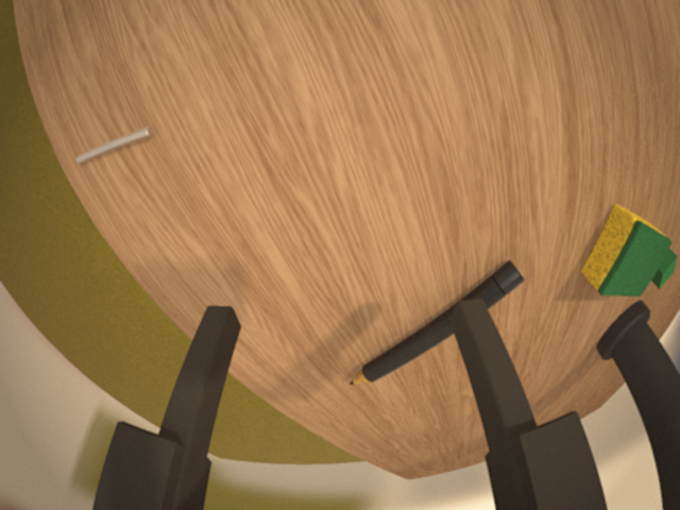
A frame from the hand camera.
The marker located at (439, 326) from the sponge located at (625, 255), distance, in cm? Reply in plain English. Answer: The distance of the marker located at (439, 326) from the sponge located at (625, 255) is about 13.4 cm.
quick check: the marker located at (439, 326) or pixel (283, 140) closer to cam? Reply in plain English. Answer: Of pixel (283, 140) and the marker located at (439, 326), the one nearer the lens is pixel (283, 140).
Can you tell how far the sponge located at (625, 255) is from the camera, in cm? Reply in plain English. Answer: The depth of the sponge located at (625, 255) is 9.5 cm.
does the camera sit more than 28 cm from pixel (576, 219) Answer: No
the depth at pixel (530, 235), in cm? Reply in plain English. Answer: Pixel (530, 235) is at a depth of 12.1 cm.
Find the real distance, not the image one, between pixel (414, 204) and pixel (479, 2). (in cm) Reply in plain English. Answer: Measured in 3D, the distance from pixel (414, 204) to pixel (479, 2) is 9.7 cm.
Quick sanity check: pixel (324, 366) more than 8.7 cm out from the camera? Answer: Yes
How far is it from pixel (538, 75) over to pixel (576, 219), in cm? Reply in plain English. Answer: Measured in 3D, the distance from pixel (538, 75) to pixel (576, 219) is 8.8 cm.
